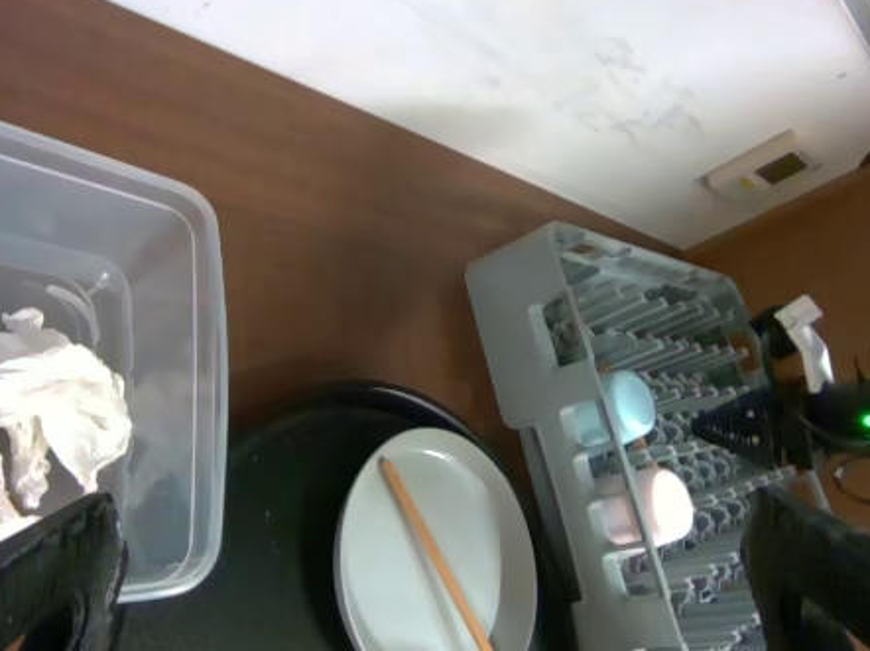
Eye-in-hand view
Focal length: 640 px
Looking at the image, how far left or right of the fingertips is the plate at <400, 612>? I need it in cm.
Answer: 2.4 cm to the left.
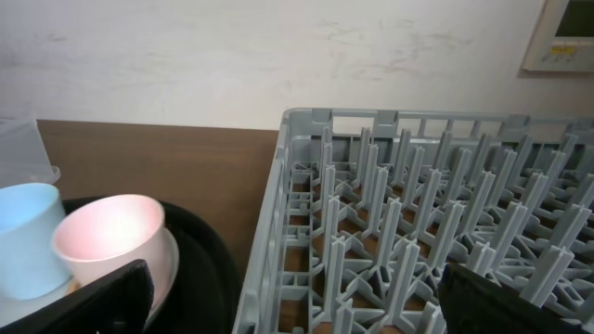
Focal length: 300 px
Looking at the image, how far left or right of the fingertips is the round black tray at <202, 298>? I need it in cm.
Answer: 8.5 cm to the left.
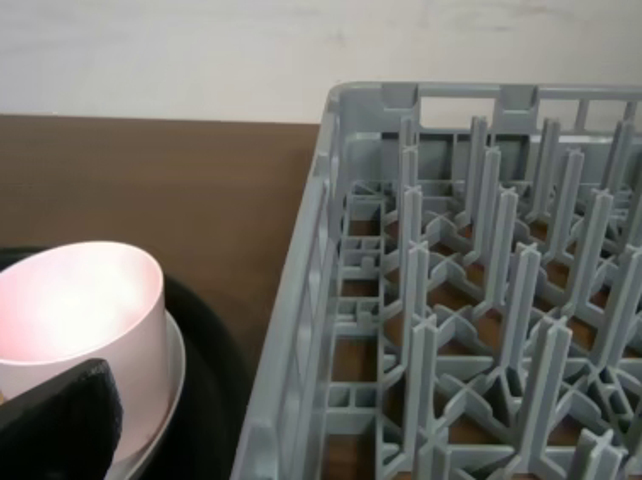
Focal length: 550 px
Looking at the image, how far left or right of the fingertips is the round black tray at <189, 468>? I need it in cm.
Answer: 9.0 cm to the left.
